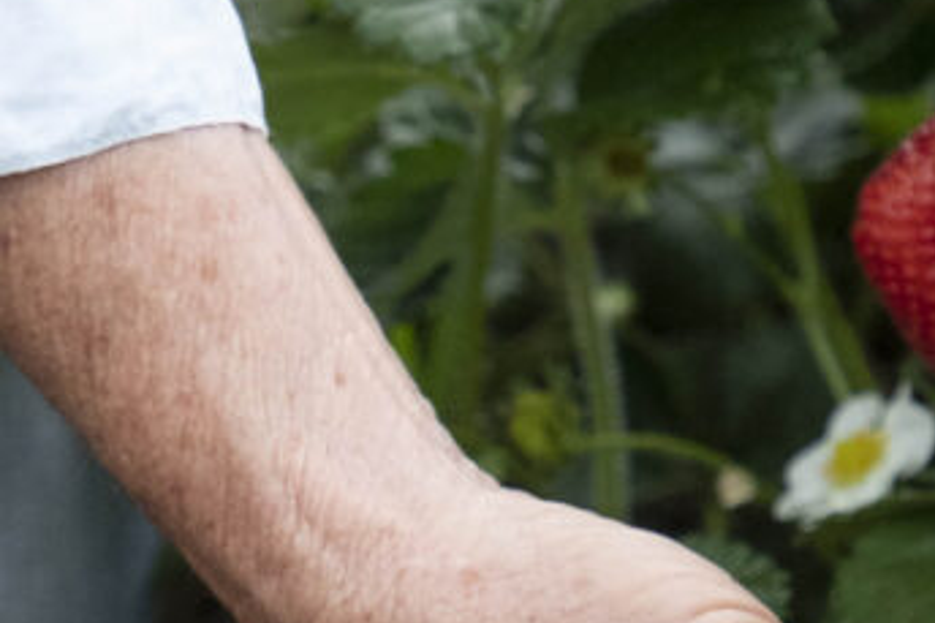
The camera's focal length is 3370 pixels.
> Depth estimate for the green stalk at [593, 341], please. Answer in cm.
79.0
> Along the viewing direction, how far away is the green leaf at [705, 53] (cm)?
74.5
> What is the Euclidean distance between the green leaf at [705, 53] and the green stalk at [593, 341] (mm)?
79
